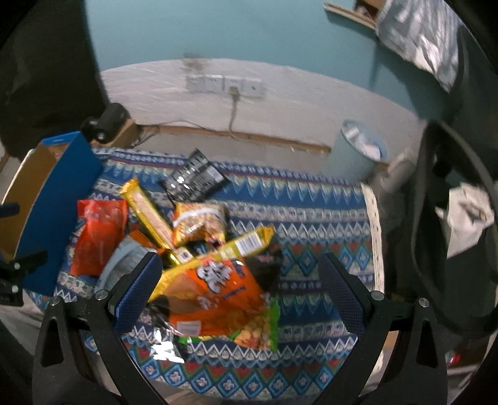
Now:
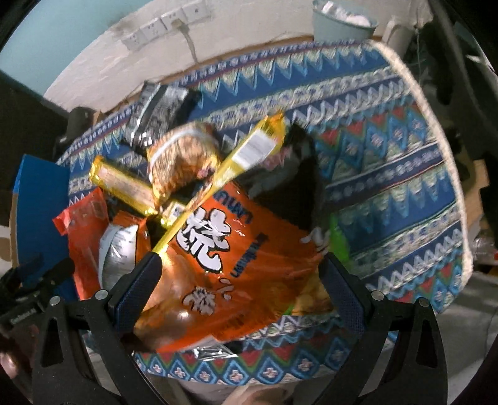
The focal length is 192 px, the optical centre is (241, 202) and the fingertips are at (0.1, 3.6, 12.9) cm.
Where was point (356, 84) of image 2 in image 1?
[333, 218]
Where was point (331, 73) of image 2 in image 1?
[320, 205]
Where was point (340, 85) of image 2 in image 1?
[321, 215]
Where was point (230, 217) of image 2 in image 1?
[233, 272]
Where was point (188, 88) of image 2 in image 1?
[223, 174]
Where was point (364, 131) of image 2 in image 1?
[321, 252]
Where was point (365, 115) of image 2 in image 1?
[328, 241]
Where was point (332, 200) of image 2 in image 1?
[282, 287]
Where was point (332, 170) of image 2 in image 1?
[289, 269]
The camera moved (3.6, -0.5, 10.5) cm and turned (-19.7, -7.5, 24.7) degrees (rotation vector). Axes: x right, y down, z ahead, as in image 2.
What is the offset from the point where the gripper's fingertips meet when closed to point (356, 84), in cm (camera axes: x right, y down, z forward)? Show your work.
Match in image 1: (333, 218)
Lens distortion: too large to triangulate
Estimated depth ≈ 18.0 cm
Right of the camera ≈ 15.0 cm
Down from the camera ≈ -15.2 cm
Offset = (right, down, depth) - fingertips = (15.0, -15.2, 18.0) - (0.1, 3.6, 12.9) = (14.9, -18.8, 5.1) cm
Between the fingers? no
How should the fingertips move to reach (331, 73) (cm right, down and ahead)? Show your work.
Match in image 1: (320, 205)
Lens distortion: too large to triangulate
Estimated depth ≈ 18.9 cm
Right of the camera ≈ 11.8 cm
Down from the camera ≈ -16.7 cm
Offset = (right, down, depth) - fingertips = (11.8, -16.7, 18.9) - (0.1, 3.6, 12.9) = (11.7, -20.3, 6.0) cm
Between the fingers? no
